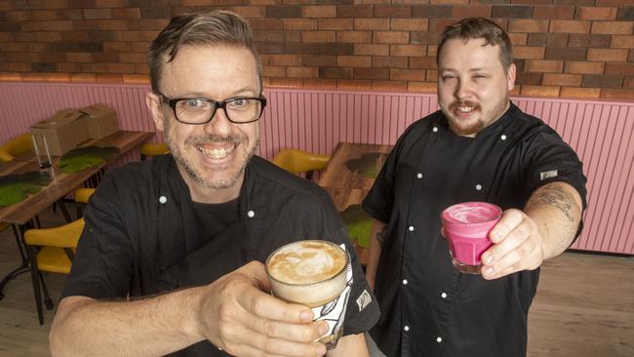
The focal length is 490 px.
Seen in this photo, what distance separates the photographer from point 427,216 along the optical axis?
204cm

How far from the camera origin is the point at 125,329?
108cm

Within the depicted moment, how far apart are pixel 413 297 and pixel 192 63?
4.38 ft

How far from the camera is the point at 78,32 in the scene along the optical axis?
5016mm

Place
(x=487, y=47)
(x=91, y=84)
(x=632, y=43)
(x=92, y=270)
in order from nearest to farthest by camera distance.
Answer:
1. (x=92, y=270)
2. (x=487, y=47)
3. (x=632, y=43)
4. (x=91, y=84)

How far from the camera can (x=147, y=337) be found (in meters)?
1.05

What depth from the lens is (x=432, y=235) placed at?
200 centimetres

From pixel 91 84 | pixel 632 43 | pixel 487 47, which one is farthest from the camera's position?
pixel 91 84

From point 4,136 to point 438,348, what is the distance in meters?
5.41

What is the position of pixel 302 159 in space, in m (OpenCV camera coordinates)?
(-0.12, -0.16, 4.10)

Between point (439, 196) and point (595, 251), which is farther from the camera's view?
point (595, 251)

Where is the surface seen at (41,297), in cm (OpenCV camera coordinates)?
(-213, 92, 377)

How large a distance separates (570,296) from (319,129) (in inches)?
101

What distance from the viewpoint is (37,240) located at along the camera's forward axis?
3199mm

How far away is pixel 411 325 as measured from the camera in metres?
2.11

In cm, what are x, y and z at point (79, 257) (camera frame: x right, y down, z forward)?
(-69, 23, 141)

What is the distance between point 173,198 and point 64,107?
439cm

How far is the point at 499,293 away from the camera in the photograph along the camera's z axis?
1.89 meters

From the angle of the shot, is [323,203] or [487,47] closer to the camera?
[323,203]

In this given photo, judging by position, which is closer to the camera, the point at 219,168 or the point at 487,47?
the point at 219,168

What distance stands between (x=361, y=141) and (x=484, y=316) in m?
2.82

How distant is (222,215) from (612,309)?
3.46 metres

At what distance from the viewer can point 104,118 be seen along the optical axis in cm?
479
